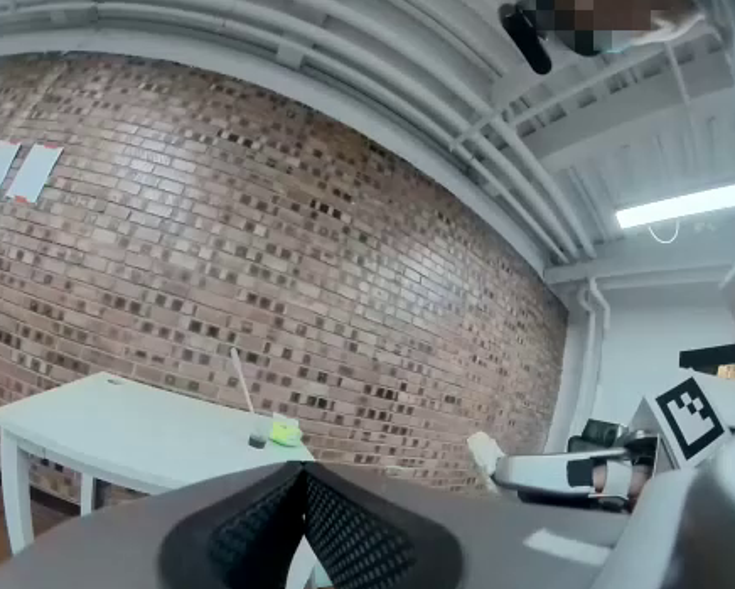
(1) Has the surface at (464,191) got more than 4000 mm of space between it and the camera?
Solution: Nope
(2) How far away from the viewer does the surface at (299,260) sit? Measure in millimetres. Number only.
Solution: 1121
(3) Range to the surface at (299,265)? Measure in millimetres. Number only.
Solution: 1117
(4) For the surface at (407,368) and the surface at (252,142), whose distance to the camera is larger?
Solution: surface at (407,368)
